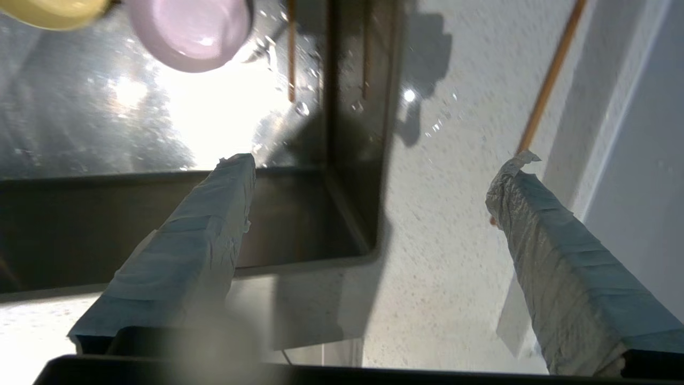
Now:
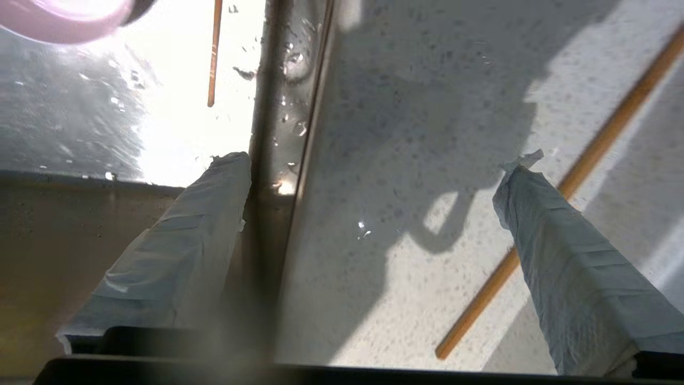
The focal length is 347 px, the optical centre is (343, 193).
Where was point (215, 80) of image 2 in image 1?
[292, 81]
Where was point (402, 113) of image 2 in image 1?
[439, 52]
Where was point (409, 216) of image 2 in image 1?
[452, 116]
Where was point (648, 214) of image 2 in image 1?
[597, 85]
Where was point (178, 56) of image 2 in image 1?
[266, 68]
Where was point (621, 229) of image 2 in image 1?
[585, 101]
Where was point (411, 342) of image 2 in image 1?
[468, 212]
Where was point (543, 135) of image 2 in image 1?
[523, 52]
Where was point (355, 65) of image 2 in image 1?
[411, 30]
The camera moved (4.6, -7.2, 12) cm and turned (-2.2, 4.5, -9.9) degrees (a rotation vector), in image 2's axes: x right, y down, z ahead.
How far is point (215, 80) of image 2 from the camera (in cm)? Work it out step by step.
Match in image 1: (292, 81)
Lens distortion: small
Without the rotation = (292, 81) rotated by (2.2, -4.5, 9.9) degrees = (285, 55)
Parallax in x = 285 - 215 = 70 px
Pixels from centre = 285 - 343 = -58 px
Depth = (focal length · move right - pixels from centre · move ahead) / parallax = (347 · 4.6 - (-58) · 12) / 70 = (1596.2 - (-696)) / 70 = 2292.2 / 70 = 32.7 cm
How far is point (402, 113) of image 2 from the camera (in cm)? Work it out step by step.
Match in image 1: (439, 52)
Lens distortion: small
Without the rotation = (439, 52) rotated by (2.2, -4.5, 9.9) degrees = (435, 56)
Parallax in y = 56 - 113 = -57 px
Pixels from centre = 56 - 193 = -137 px
Depth = (focal length · move down - pixels from centre · move ahead) / parallax = (347 · (-7.2) - (-137) · 12) / (-57) = (-2498.4 - (-1644)) / (-57) = -854.4 / (-57) = 15.0 cm
